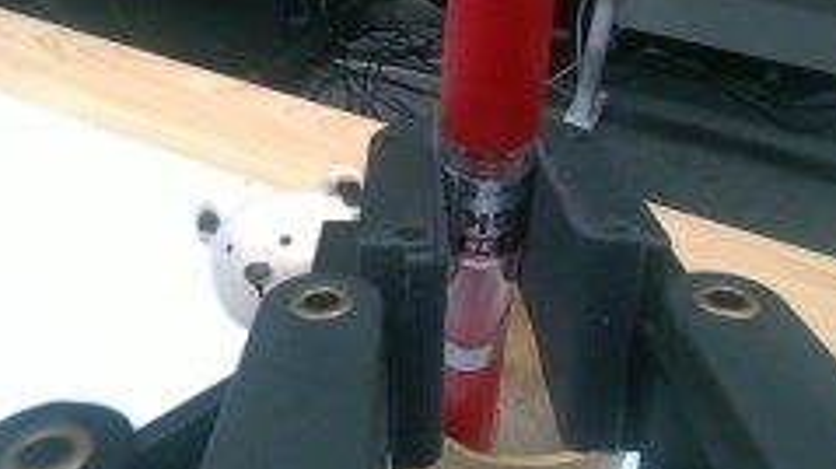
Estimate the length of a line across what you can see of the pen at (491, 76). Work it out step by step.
Actual span ≈ 1.2 cm
Edges: (443, 70), (543, 84)
Span in the image = sqrt((543 - 443)^2 + (84 - 70)^2) = 101 px
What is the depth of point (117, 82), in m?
0.39
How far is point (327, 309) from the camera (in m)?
0.07
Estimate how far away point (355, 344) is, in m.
0.06
